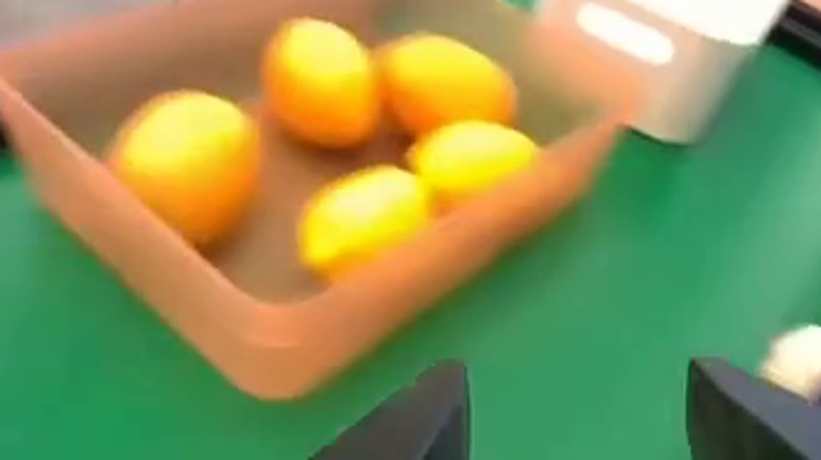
Query: Say whether the arm needs to shift left or right to align with the orange fruit @ (448, 84).
Result: left
Query: In the gripper frame, where vertically is the orange fruit @ (448, 84) compared with the gripper's line of pointing? Report lengths in mm. Count down as positive.
Result: -3
Query: In the approach direction, what's the distance between the fingertips and the orange fruit @ (448, 84)? Report lengths in mm.
Result: 325
